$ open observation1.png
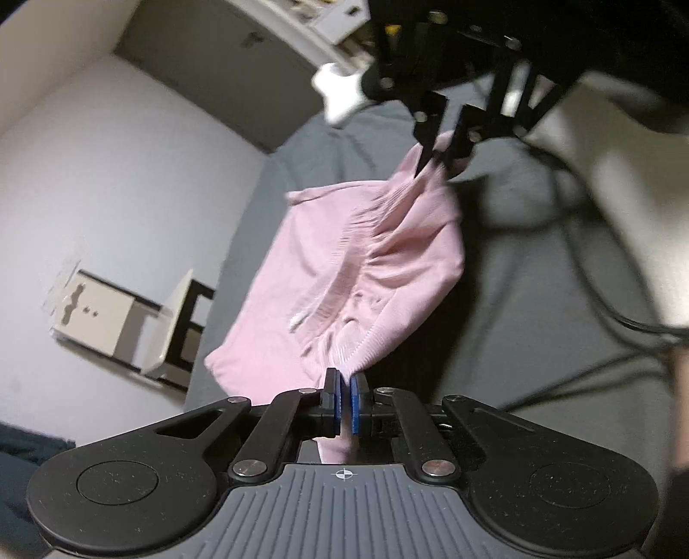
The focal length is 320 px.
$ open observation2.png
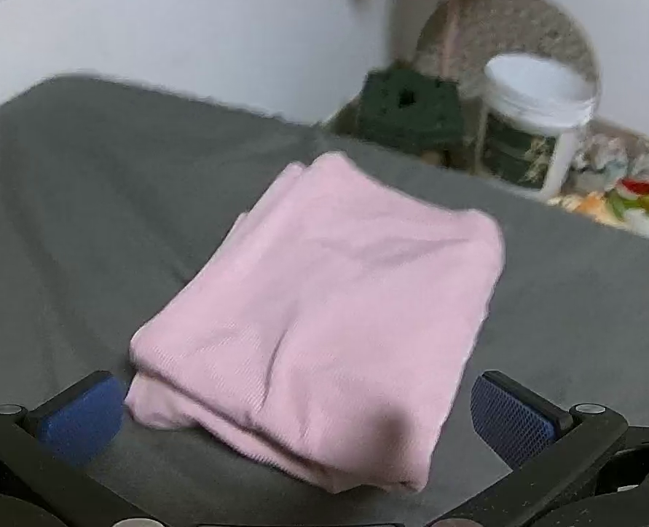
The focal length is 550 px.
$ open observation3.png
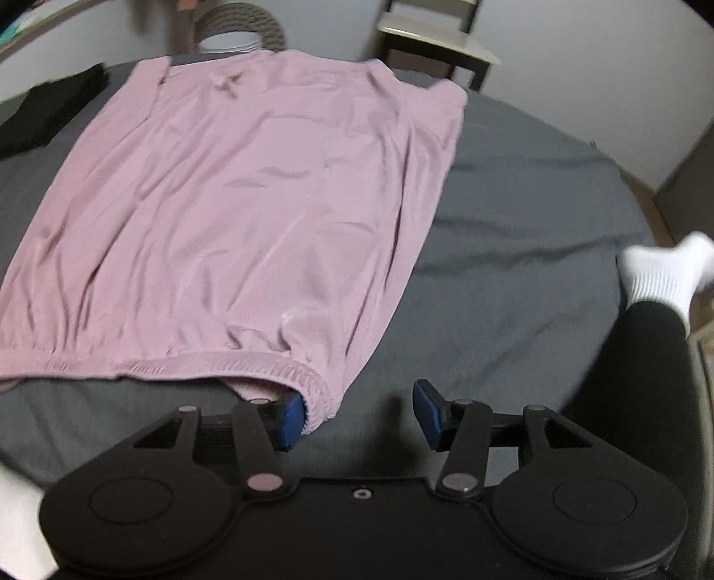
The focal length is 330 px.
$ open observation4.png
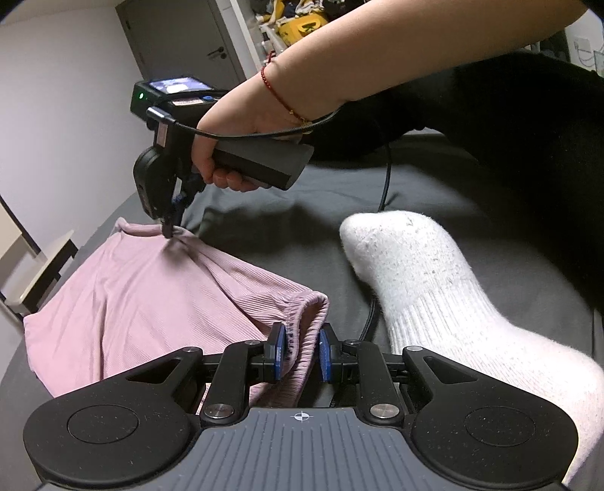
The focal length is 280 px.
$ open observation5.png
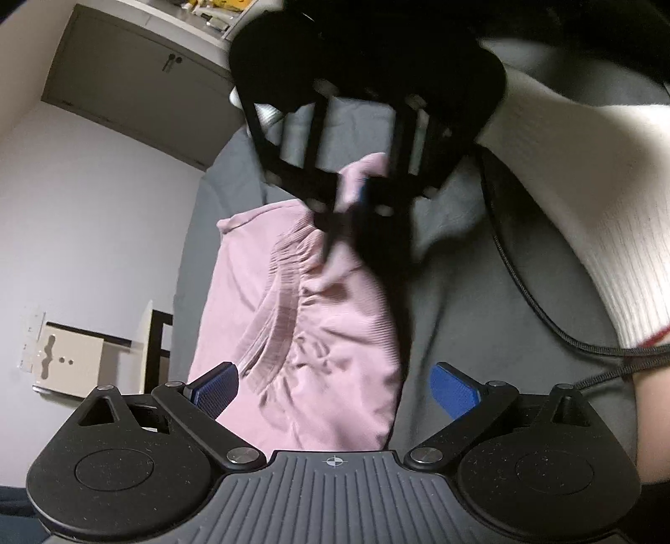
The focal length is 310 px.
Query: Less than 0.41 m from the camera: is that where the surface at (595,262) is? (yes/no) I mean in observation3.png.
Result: Yes
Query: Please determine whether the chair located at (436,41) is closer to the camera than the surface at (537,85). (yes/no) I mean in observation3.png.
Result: Yes
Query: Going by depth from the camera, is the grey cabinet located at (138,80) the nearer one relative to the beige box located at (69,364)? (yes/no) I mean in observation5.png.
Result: No
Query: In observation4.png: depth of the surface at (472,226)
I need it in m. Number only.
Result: 0.219
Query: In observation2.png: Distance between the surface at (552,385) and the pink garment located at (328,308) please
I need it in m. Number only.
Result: 0.121
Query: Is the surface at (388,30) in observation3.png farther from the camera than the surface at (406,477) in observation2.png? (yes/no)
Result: Yes
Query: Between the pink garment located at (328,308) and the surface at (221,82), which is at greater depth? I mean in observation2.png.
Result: surface at (221,82)
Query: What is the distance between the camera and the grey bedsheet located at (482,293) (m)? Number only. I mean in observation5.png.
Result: 0.189
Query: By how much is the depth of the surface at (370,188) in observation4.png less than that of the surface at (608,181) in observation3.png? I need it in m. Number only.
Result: 0.100
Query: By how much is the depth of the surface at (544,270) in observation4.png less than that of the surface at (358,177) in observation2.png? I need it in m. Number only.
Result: 0.154
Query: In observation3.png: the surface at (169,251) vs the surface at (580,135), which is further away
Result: surface at (580,135)
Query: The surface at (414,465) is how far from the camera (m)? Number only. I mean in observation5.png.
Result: 0.061
